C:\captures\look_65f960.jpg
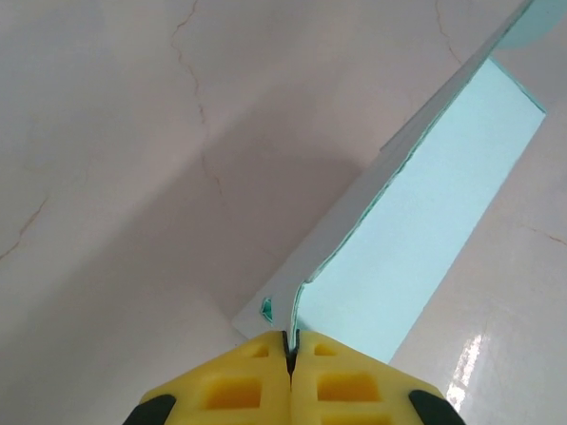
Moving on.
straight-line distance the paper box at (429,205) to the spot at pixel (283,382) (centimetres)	9
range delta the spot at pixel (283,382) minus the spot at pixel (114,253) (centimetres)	-16
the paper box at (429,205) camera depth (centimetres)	13
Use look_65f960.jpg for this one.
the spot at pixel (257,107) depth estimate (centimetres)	30
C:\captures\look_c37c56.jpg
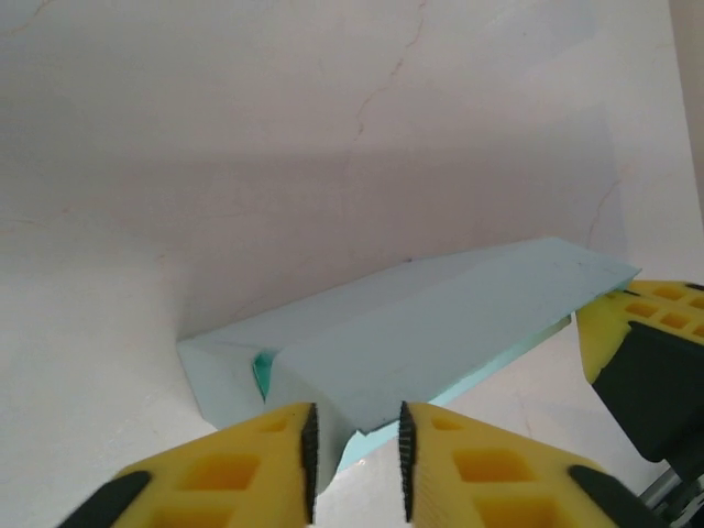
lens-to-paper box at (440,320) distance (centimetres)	14
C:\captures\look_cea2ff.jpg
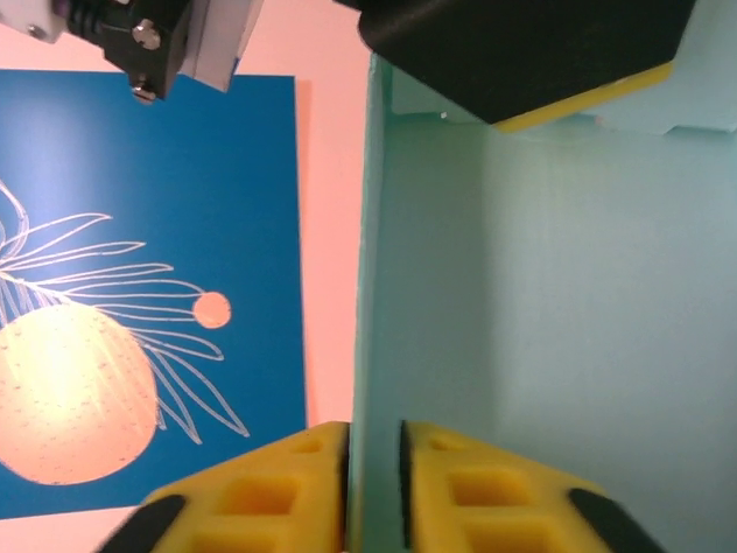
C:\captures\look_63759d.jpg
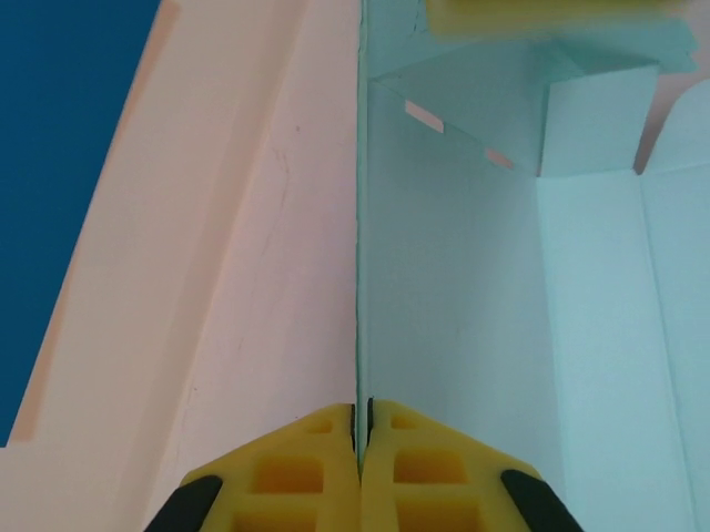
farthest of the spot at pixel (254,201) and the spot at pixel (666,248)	spot at pixel (254,201)
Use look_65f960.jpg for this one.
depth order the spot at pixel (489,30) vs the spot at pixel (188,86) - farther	spot at pixel (489,30)
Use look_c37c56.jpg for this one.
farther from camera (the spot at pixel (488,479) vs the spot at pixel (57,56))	spot at pixel (57,56)
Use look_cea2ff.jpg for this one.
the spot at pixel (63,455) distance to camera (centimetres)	44
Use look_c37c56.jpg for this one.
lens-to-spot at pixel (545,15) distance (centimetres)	41
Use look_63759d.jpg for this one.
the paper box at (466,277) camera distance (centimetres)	15
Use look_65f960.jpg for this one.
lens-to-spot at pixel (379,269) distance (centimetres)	12
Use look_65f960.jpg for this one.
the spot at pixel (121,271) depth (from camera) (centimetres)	22
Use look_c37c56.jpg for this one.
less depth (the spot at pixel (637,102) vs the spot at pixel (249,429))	spot at pixel (249,429)
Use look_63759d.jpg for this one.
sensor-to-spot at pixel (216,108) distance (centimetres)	44
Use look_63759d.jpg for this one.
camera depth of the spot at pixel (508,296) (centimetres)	17
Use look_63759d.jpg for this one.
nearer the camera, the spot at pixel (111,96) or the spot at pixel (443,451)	spot at pixel (443,451)
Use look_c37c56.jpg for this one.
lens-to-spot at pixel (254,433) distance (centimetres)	8
